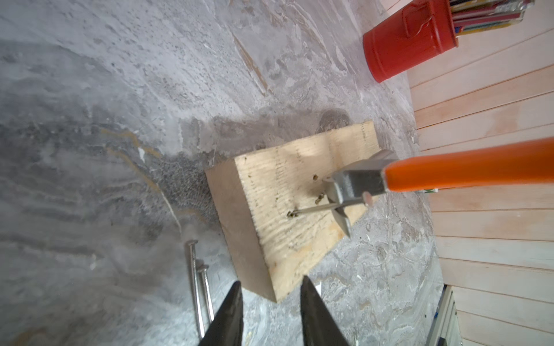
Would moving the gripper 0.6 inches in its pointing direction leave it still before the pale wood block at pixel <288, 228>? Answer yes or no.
yes
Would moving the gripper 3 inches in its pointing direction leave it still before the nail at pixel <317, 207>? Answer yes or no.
no
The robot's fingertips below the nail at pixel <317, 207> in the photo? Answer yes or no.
yes
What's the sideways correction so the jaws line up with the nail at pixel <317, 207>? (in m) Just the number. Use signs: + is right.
0.029
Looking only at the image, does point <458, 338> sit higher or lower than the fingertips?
lower
